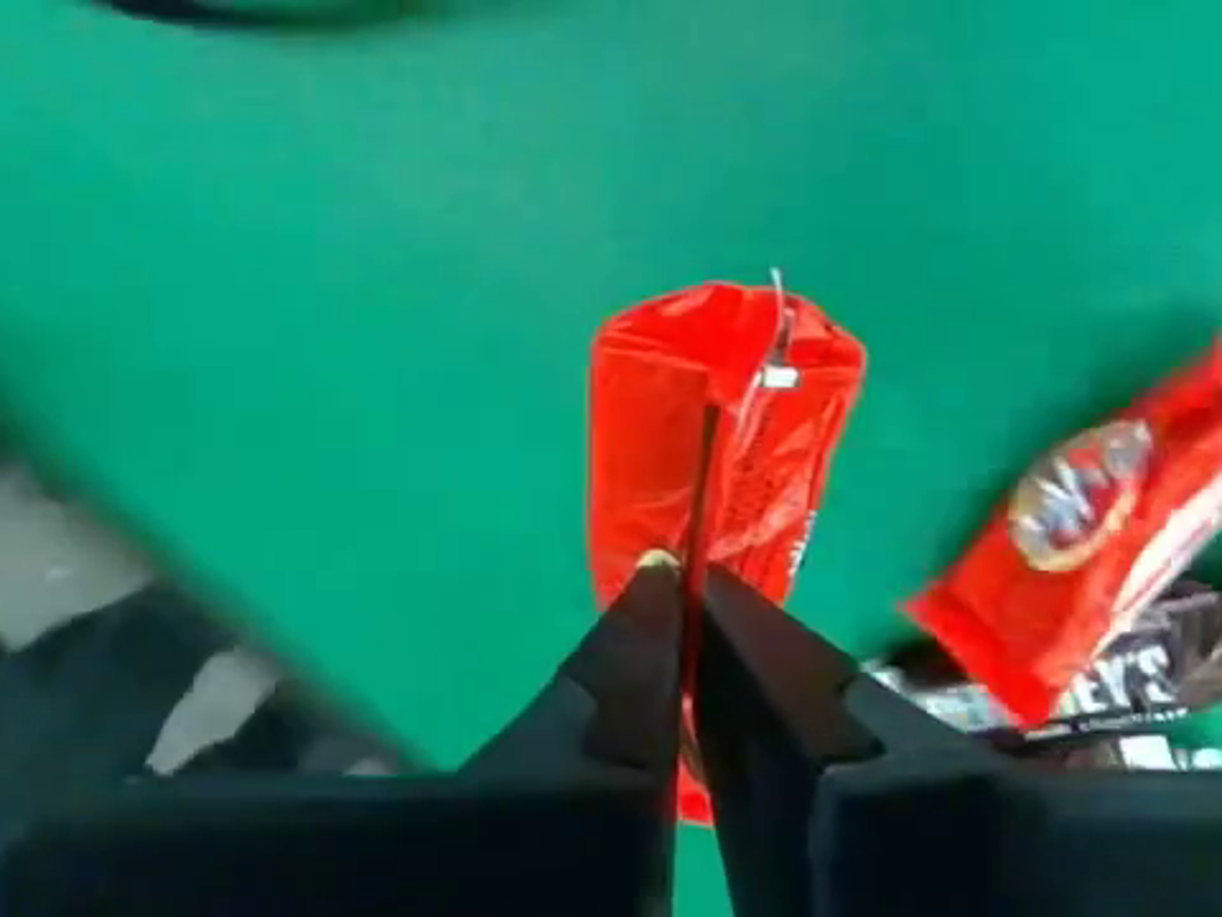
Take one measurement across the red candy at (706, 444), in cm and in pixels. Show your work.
Real size ≈ 3.3 cm
Edges: (589, 444), (836, 444)
Size in pixels = 836 - 589 = 247 px
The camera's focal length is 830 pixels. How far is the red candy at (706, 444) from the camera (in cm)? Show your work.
Depth = focal length × real size / size in pixels = 830 × 3.3 / 247 = 11.1 cm
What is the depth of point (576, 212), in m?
0.183
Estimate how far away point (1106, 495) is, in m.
0.155
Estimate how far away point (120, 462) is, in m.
0.250
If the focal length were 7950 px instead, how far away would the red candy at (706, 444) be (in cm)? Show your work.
Depth = focal length × real size / size in pixels = 7950 × 3.3 / 247 = 106.2 cm
